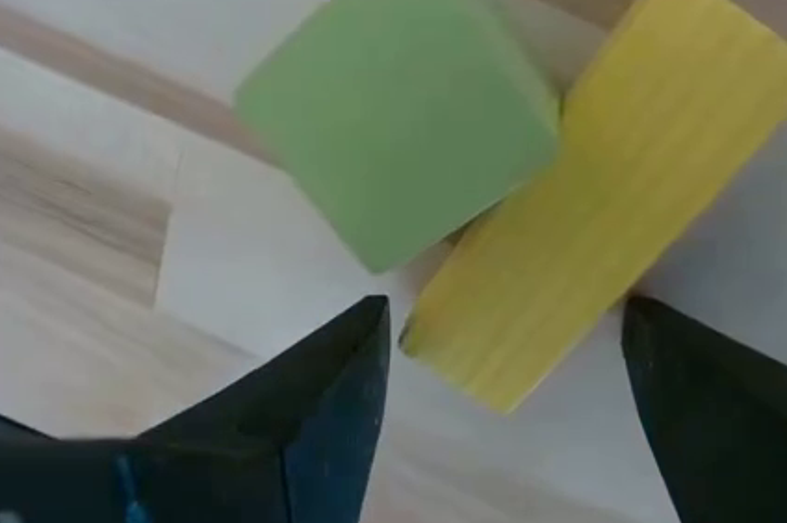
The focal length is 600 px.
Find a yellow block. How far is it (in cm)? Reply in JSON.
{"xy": [695, 80], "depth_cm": 7.7}
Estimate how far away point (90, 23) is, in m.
0.10
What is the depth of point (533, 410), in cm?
11.8
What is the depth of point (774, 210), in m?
0.09
